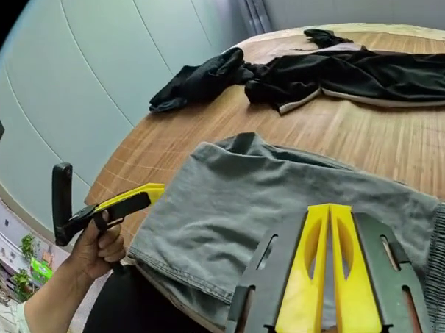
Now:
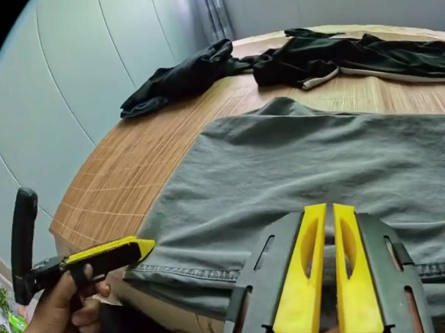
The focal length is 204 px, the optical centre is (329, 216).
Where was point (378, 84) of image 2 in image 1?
[347, 109]
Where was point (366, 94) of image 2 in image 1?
[328, 123]
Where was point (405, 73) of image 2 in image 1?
[381, 98]
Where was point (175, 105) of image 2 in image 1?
[192, 107]
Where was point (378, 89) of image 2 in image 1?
[342, 117]
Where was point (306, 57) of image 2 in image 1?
[290, 78]
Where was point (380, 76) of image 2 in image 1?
[354, 100]
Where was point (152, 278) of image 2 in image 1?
[143, 260]
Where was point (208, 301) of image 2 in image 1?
[166, 280]
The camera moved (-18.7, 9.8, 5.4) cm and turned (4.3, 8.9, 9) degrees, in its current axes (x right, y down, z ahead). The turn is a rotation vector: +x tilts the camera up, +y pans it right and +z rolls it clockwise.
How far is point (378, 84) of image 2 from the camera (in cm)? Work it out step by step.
Match in image 1: (347, 109)
Lens distortion: too large to triangulate
Estimated depth ~ 42.7 cm
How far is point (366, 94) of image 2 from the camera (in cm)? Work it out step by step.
Match in image 1: (328, 123)
Lens distortion: too large to triangulate
Estimated depth ~ 40.6 cm
